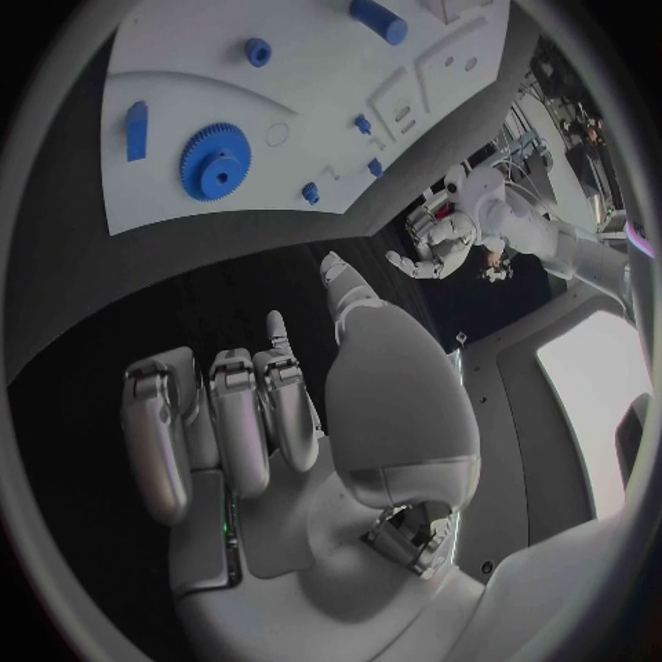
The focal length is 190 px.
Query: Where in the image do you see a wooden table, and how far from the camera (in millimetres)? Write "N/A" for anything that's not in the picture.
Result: N/A
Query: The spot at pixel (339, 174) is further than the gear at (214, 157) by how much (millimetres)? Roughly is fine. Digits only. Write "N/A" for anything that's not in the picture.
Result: 146
